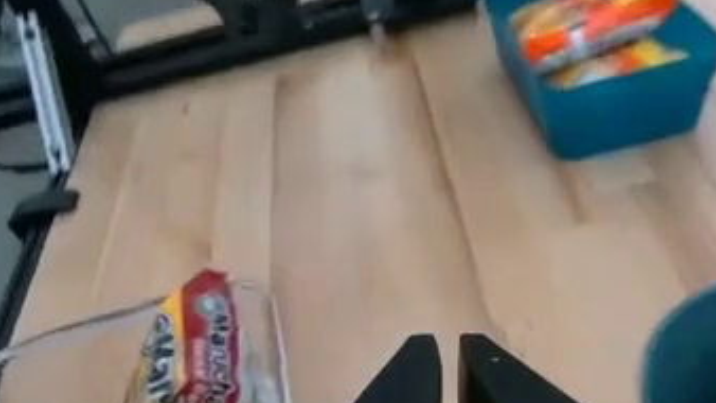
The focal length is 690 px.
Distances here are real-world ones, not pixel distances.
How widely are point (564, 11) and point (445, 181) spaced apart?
0.516ft

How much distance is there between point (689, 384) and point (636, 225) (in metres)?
0.204

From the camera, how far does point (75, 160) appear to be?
2.168 ft

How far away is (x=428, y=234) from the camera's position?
474 mm

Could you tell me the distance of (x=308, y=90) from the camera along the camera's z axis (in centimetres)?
65.5

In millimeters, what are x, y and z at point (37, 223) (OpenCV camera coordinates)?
(-275, 20, 598)

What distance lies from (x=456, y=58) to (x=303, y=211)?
22.1 centimetres

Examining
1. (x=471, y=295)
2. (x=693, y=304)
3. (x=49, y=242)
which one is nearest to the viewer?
(x=693, y=304)

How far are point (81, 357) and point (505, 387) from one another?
1.452 feet

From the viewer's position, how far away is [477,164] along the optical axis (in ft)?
1.691

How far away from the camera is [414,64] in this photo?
643mm

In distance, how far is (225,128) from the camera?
63.9 cm

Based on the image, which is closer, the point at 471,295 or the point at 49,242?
the point at 471,295

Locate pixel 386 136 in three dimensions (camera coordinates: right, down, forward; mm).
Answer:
(25, -53, 571)

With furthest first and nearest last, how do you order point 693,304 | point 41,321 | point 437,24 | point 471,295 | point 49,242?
point 437,24, point 49,242, point 41,321, point 471,295, point 693,304

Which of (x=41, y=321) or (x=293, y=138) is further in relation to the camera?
(x=293, y=138)

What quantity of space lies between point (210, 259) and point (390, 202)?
139 millimetres

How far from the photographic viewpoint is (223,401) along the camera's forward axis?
0.269 metres

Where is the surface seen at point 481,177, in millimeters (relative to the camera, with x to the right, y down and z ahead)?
(92, -18, 504)

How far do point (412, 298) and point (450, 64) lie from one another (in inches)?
10.70

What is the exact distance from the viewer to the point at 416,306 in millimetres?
429

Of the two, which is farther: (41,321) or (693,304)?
(41,321)

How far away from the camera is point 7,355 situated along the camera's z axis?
1.584ft
